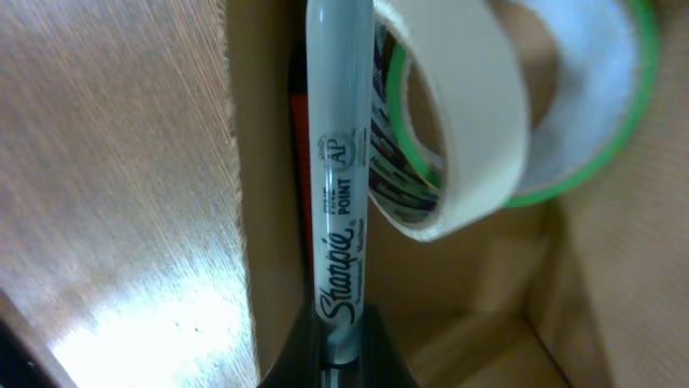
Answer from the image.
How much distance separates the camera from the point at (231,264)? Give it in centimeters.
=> 21.2
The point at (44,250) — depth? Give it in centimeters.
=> 21.9
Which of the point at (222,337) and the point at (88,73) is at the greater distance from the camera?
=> point at (222,337)
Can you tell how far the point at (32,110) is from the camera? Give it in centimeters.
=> 18.9
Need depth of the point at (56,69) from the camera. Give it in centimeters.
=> 18.1
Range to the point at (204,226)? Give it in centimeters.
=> 20.5
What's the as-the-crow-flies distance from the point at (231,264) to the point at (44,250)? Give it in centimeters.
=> 12.1
